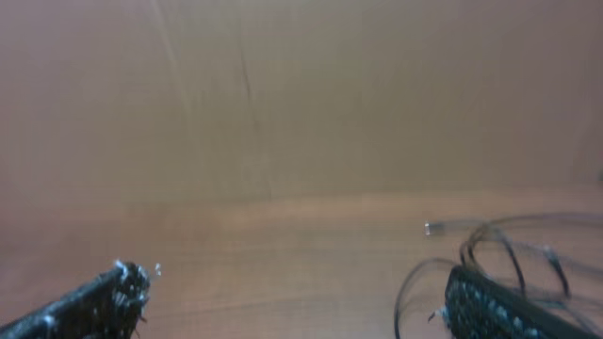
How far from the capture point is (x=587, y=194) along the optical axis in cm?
57.8

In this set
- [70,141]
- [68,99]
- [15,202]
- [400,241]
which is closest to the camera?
[400,241]

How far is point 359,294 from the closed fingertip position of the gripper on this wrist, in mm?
414

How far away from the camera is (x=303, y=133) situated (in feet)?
2.04

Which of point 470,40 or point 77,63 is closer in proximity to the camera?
point 470,40

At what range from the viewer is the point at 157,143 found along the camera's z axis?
0.67 metres

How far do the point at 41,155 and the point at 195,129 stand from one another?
40.2 centimetres

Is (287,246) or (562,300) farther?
(287,246)

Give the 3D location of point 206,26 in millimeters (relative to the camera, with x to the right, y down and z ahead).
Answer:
(-162, -249, 536)

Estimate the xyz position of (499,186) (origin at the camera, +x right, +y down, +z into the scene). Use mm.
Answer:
(419, 39, 632)

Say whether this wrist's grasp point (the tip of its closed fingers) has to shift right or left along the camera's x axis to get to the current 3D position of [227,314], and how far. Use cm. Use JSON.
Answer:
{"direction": "left", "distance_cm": 10.9}

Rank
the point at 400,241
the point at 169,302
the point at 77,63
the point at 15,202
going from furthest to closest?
the point at 15,202, the point at 77,63, the point at 400,241, the point at 169,302

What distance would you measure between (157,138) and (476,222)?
661 mm

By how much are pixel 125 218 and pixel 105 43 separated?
15.56 inches

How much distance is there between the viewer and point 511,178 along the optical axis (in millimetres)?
622

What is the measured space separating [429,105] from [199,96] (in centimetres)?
44.1

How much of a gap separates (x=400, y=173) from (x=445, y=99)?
0.563 ft

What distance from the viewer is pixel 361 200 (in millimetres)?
662

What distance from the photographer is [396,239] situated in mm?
550

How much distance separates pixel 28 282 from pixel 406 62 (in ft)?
2.71

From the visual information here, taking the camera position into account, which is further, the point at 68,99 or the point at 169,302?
the point at 68,99

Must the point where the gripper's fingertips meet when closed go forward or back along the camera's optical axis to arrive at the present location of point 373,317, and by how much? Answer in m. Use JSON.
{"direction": "forward", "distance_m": 0.336}

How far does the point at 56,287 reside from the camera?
0.57 meters

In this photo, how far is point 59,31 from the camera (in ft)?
1.85

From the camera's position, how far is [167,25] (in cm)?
54.1

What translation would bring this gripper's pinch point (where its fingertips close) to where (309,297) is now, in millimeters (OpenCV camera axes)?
(17, 166, 379)

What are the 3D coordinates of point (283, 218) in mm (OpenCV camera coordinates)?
(-33, 107, 646)
